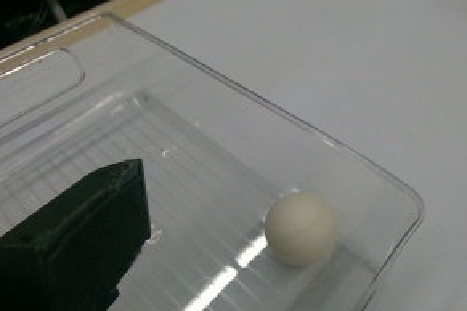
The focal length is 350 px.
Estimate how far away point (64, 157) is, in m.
0.275
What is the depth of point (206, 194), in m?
0.247
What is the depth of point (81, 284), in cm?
6.2
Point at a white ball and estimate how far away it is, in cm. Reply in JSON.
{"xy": [300, 225], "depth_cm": 18.3}
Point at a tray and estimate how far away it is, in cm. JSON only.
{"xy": [97, 98], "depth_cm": 32.5}
